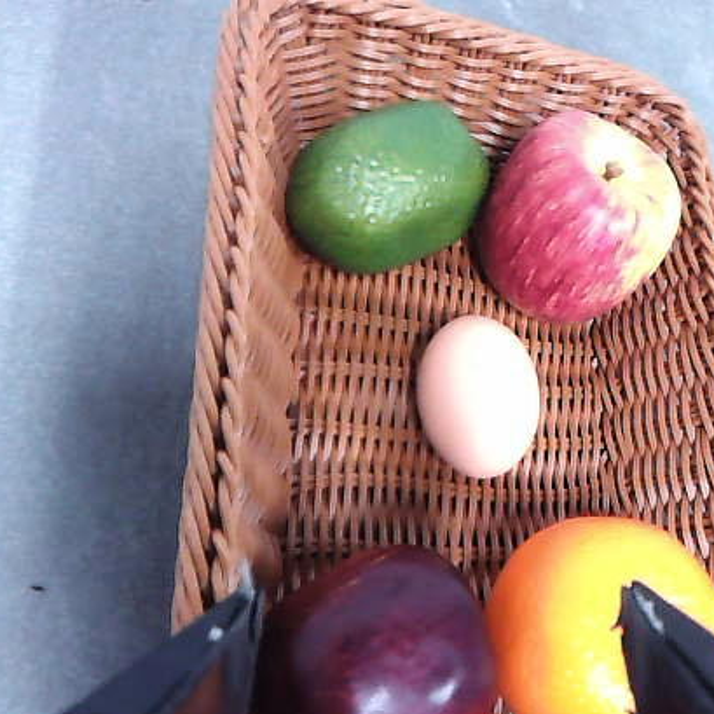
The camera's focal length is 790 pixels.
1. If the egg at (479, 379) stays put, which way does the basket at (315, 466) go to reach it, right or left?
right
2. is a 9 centimetres opening between the fingers too small for the egg at (479, 379)? Reply YES or NO.
NO
